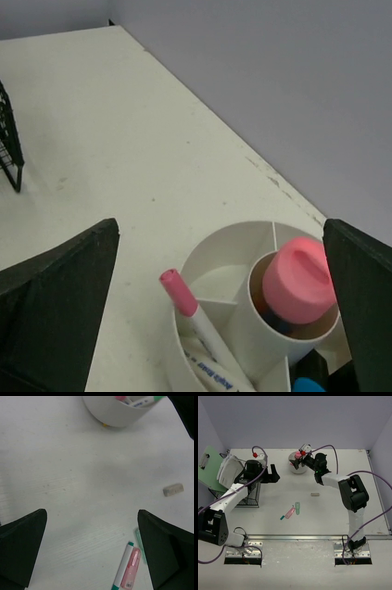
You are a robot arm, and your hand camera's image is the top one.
- does the gripper's pointing line pass within 2 in of the round white desk organizer at (222, 246)
- nope
- What's the straight-line gap from fingertip to the white marker at (205, 340)? Measure in inches. Use a full sentence.
- The Euclidean distance from the gripper fingertips to the white marker at (205, 340) is 4.7 in.
- What depth does the camera see the round white desk organizer at (222, 246) at? Measure in inches. Use a full sentence.
- The camera's distance to the round white desk organizer at (222, 246) comes out to 11.4 in.
